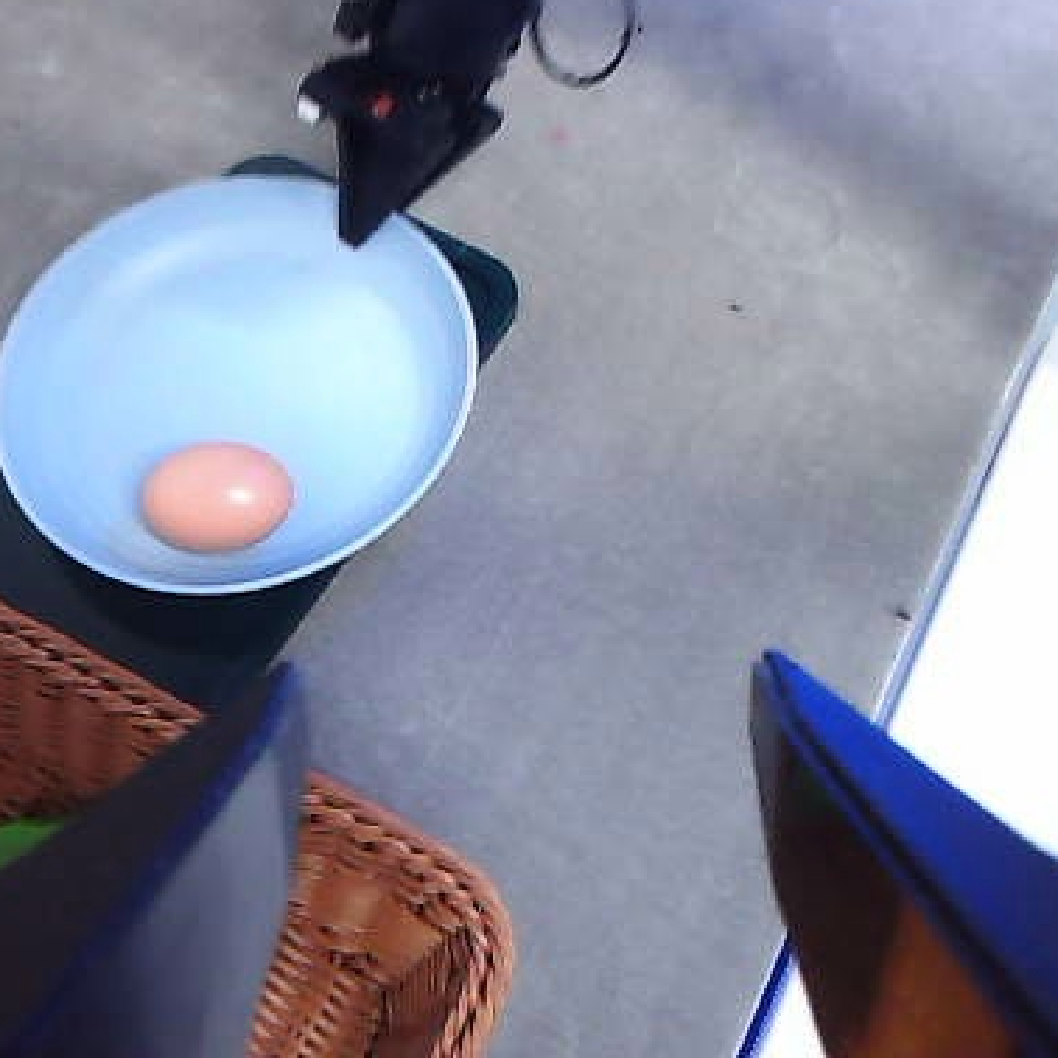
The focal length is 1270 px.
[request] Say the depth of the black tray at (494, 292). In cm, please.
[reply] The depth is 60.6 cm.
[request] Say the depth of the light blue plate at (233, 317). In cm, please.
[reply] The depth is 59.2 cm.
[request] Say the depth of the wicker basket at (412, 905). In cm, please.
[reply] The depth is 41.9 cm.
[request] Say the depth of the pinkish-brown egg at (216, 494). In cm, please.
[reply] The depth is 50.3 cm.
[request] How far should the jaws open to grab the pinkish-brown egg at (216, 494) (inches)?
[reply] Approximately 2.3 in.
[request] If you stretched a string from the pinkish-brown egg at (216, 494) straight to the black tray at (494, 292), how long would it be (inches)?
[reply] Estimated: 6.7 in.
